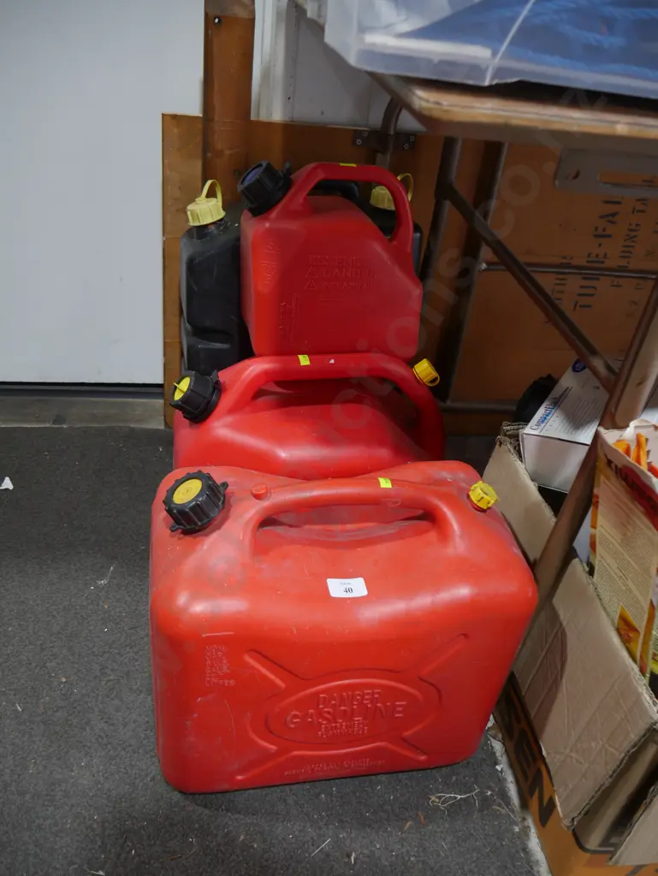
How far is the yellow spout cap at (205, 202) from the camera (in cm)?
127.0
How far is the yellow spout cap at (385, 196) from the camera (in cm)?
136.0
